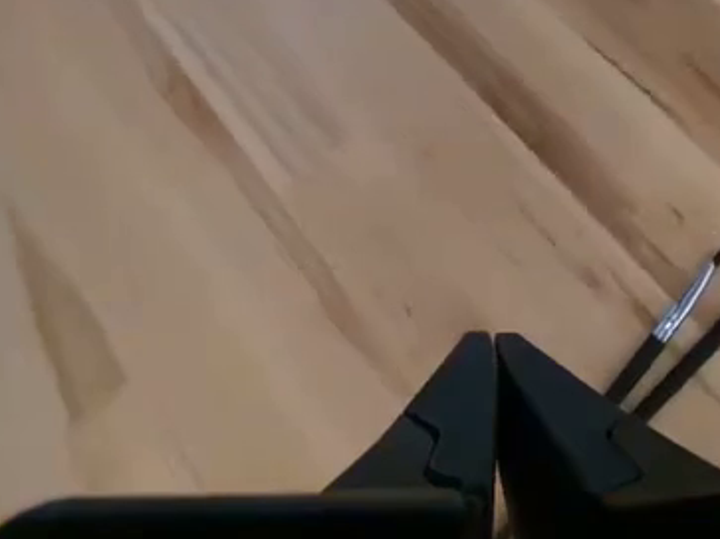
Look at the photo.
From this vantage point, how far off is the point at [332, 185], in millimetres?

Somewhere near 257 millimetres.

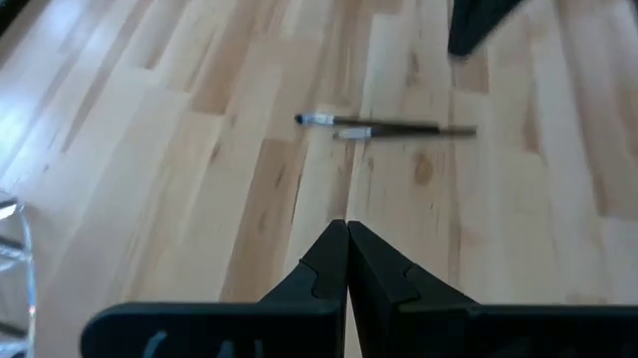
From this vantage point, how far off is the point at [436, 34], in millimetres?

Somewhere near 373 millimetres.

